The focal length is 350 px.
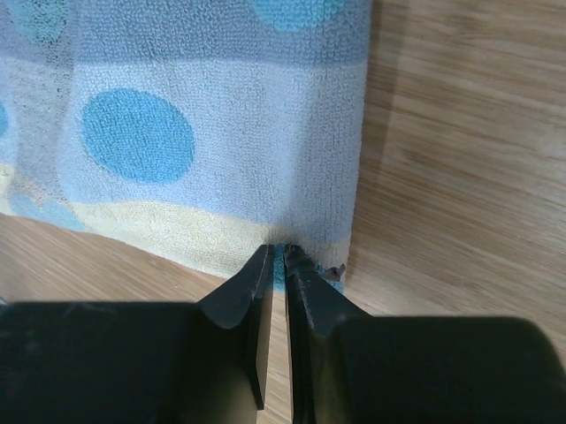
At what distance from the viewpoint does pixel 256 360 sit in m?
0.089

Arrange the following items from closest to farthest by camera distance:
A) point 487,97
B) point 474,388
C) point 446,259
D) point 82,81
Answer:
point 474,388 → point 487,97 → point 446,259 → point 82,81

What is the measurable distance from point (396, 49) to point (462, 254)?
0.073 m

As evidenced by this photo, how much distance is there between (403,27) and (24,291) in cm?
43.0

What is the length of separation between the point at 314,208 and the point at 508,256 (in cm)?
6.7

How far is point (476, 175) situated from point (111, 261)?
232 millimetres

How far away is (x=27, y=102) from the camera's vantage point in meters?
0.179

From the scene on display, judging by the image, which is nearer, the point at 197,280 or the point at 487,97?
the point at 487,97

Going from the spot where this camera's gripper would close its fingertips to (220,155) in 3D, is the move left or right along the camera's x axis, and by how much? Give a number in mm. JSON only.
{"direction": "left", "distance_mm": 23}

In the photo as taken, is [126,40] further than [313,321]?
Yes

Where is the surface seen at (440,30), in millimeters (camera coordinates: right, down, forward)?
(44, -51, 96)

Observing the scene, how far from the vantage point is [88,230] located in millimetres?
194

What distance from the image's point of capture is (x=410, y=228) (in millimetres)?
126

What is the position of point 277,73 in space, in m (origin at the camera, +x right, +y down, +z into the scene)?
(-0.002, -0.046, 0.116)

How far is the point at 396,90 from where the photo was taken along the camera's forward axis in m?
0.108

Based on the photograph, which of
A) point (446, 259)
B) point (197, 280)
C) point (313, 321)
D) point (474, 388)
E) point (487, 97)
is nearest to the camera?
point (474, 388)

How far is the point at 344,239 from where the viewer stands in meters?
0.134

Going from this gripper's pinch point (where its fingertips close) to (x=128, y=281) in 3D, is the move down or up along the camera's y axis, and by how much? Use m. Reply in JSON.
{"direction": "down", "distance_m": 0.031}

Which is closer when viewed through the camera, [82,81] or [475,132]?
[475,132]

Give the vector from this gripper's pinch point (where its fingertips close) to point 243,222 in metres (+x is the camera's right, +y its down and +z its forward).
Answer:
(-0.015, -0.013, 0.001)

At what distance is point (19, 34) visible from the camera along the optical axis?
0.522ft

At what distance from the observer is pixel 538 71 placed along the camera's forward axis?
0.295 ft

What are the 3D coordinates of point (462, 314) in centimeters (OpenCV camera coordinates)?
(6.8, 4.0, 13.1)

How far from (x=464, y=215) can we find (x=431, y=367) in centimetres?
9.7

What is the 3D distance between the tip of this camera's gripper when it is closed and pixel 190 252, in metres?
0.052

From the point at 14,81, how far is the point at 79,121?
0.050 meters

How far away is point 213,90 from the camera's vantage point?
130 mm
